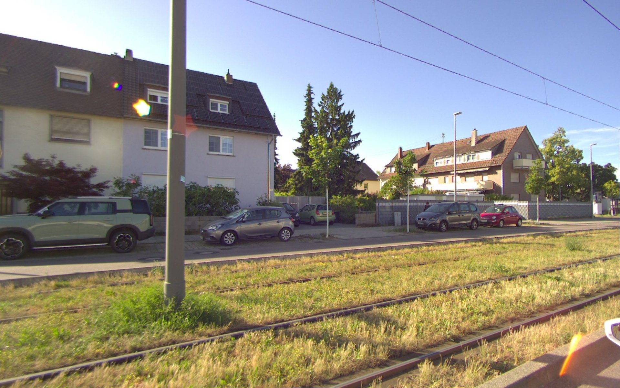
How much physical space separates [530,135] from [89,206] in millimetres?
51011

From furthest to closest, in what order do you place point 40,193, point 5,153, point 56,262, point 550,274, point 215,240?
point 5,153, point 40,193, point 215,240, point 56,262, point 550,274

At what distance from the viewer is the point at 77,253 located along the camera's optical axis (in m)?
10.3

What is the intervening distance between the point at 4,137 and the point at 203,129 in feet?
32.9

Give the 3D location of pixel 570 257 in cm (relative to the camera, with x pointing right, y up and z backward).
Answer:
(695, -159, -855)

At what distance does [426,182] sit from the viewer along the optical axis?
52.4m

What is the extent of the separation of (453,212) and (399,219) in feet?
13.7

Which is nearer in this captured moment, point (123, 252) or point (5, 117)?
point (123, 252)

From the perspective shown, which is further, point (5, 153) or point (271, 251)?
point (5, 153)

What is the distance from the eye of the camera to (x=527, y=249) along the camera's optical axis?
954 cm

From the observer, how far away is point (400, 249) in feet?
33.8

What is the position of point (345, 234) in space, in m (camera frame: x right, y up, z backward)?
(1.62, -1.82, -15.80)

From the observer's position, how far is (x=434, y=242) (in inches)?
467

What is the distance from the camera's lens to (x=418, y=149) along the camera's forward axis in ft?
193

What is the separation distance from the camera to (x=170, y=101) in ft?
13.6

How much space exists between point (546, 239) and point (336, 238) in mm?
8496

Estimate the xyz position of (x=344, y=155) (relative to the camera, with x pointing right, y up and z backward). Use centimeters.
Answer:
(435, 539, -4374)

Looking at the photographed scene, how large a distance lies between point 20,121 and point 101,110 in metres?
3.71

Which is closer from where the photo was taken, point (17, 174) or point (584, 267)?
point (584, 267)

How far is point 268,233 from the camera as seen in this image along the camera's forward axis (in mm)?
13627

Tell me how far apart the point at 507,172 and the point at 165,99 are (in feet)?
154

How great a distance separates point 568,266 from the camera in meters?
7.46

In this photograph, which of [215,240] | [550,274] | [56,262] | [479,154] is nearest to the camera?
[550,274]
